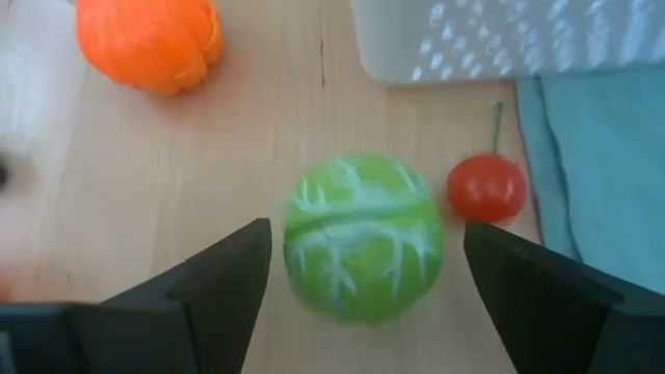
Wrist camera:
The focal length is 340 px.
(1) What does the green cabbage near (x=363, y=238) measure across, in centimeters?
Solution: 4.5 centimeters
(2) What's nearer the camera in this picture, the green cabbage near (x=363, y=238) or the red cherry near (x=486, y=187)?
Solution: the green cabbage
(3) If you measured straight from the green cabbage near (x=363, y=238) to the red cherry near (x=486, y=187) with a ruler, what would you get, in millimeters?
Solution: 51 millimeters
